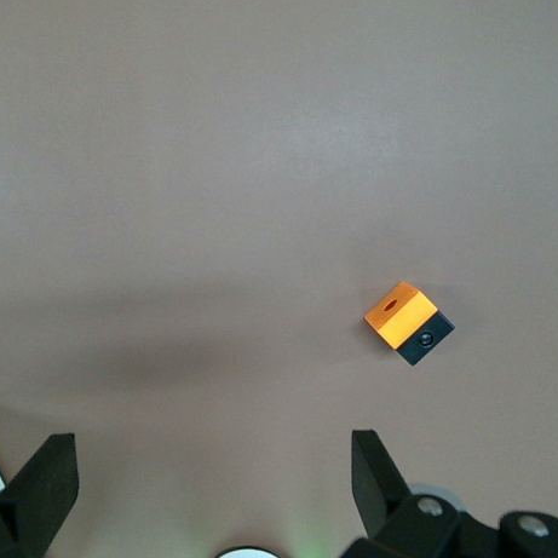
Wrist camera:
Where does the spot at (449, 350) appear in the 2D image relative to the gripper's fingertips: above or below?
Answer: Above.
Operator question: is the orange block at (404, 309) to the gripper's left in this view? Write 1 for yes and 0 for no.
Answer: 0
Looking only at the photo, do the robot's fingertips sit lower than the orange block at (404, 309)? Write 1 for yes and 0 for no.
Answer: 1.
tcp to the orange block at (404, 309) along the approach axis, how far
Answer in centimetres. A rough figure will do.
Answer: Around 40 cm.
